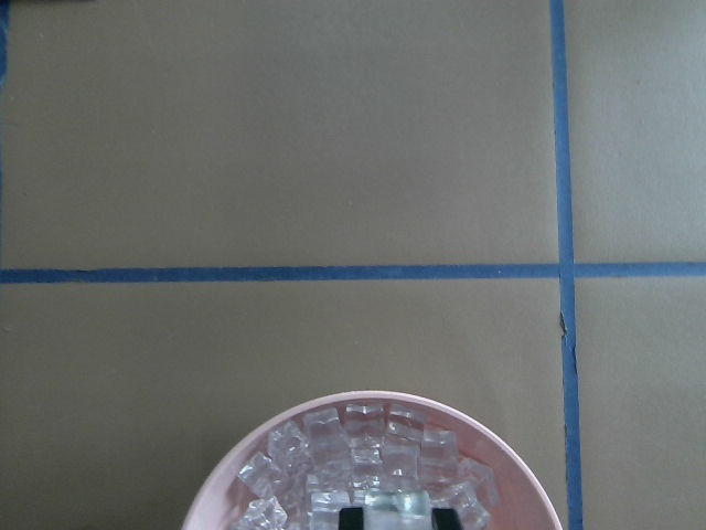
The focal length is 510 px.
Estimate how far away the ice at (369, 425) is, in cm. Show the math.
Real span ≈ 2.5 cm
Endpoints: (343, 425), (384, 425)
Span in pixels = 384 - 343 = 41 px
Distance = focal length * real span / span in pixels = 510 * 2.5 / 41 = 31.1 cm
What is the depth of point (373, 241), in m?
0.361
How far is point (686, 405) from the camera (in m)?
0.356
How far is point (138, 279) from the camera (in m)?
0.358
